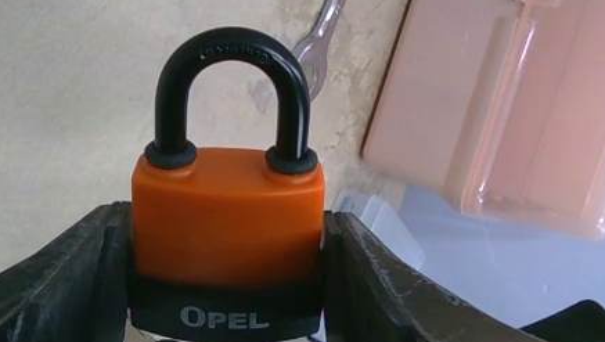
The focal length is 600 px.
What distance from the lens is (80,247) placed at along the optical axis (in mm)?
107

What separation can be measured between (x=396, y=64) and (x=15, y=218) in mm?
381

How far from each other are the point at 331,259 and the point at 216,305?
0.092ft

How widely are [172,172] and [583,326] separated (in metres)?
0.138

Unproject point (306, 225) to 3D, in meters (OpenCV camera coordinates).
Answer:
(0.001, 0.011, 0.127)

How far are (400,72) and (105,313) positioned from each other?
0.471 metres

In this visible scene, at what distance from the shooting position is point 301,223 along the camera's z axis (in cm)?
12.7

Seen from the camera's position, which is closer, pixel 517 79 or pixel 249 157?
pixel 249 157

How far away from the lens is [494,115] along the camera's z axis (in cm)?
49.7

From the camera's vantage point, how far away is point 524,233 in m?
0.695

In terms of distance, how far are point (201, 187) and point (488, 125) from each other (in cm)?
41.4

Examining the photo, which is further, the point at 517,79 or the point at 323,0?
the point at 517,79

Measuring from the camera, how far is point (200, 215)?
0.405 feet

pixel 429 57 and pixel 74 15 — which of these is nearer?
pixel 74 15

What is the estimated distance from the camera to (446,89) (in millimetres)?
522

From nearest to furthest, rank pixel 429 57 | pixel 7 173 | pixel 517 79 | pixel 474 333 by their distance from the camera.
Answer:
pixel 474 333, pixel 7 173, pixel 517 79, pixel 429 57

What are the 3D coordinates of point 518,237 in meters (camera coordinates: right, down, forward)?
(0.243, 0.074, 0.698)

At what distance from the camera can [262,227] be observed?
0.410 ft

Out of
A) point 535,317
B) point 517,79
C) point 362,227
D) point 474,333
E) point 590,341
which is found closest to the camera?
point 474,333

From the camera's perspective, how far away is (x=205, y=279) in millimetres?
129

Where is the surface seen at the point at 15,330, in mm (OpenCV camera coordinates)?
(-36, 20, 74)

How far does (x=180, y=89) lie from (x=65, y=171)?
0.188 m

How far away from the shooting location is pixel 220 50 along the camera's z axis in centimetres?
11.2
